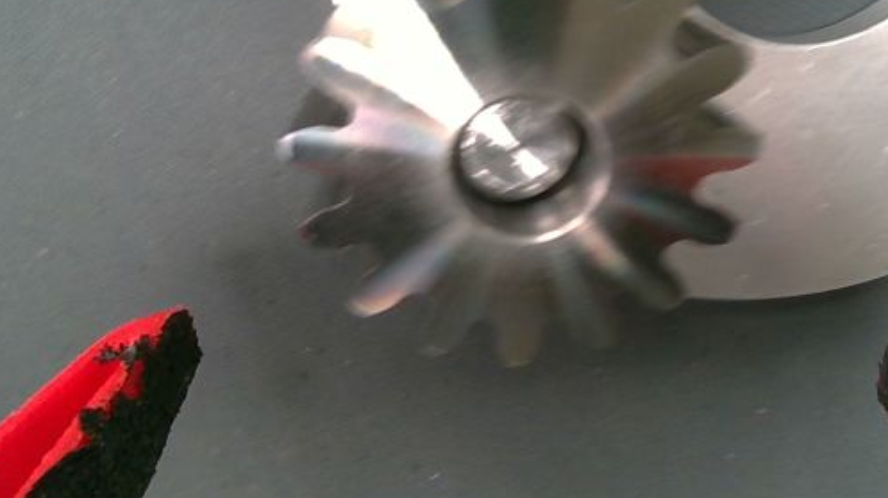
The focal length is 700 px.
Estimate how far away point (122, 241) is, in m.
0.122
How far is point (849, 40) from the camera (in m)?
0.109
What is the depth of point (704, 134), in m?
0.079
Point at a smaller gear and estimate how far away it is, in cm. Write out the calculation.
Position in the image: (520, 156)
Endpoints: (334, 177), (723, 91)
Span in the image = √((723 − 334)² + (177 − 91)²) = 398 px
Real span ≈ 4.5 cm
Distance from the camera = focal length × real span / span in the image = 700 × 4.5 / 398 = 7.9 cm
